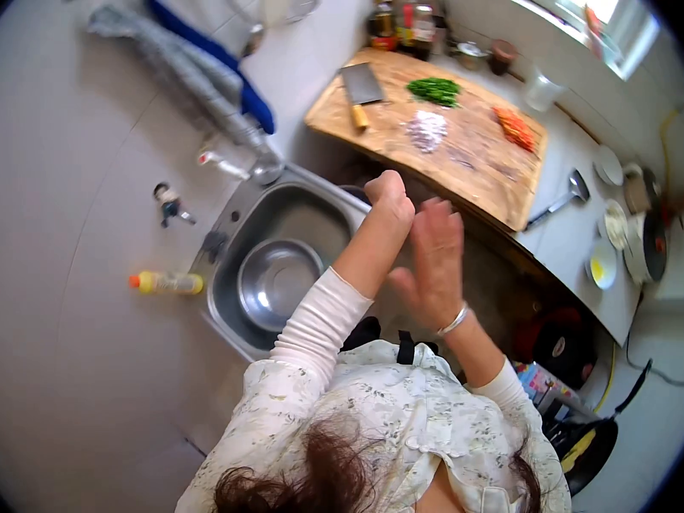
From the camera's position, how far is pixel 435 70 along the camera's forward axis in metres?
0.671

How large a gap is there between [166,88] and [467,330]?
0.579 meters

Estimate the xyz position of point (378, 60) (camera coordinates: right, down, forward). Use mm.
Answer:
(131, -647, 694)

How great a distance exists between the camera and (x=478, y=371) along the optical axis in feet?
1.009

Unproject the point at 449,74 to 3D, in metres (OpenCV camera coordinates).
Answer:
(0.362, -0.590, 0.660)

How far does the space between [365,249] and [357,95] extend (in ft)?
1.862

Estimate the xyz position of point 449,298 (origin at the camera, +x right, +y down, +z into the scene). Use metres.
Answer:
(0.130, 0.050, 0.299)

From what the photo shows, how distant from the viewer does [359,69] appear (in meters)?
0.691

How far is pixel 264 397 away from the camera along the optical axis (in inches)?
8.93

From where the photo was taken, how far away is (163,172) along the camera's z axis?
1.406 feet

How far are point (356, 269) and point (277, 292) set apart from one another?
488mm

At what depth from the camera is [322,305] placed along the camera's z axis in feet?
1.034

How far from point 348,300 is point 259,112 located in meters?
0.474

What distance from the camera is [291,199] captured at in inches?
28.66

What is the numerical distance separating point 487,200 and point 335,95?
523mm

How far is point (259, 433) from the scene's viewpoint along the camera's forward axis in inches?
7.25

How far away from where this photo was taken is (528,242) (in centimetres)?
58.9

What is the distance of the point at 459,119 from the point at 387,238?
1.823 ft
